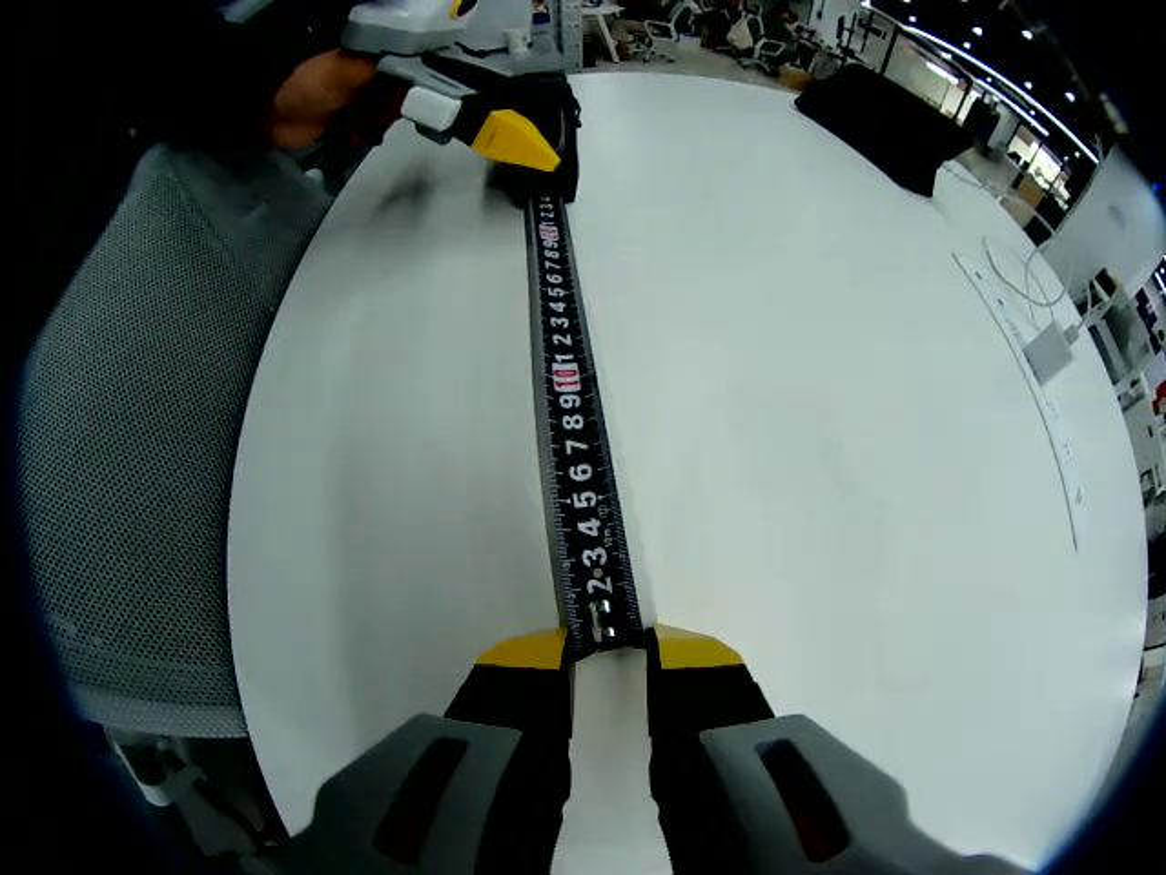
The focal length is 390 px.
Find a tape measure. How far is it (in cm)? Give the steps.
Position in the image: (585, 520)
Edges: (540, 431), (601, 420)
Size in the image = sqrt((601 - 540)^2 + (431 - 420)^2) = 62 px
Physical size: about 2.2 cm
Distance from the camera = focal length * physical size / size in the image = 390 * 2.2 / 62 = 13.8 cm
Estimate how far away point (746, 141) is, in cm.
25.9
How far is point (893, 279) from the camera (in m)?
0.190
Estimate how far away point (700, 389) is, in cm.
15.8
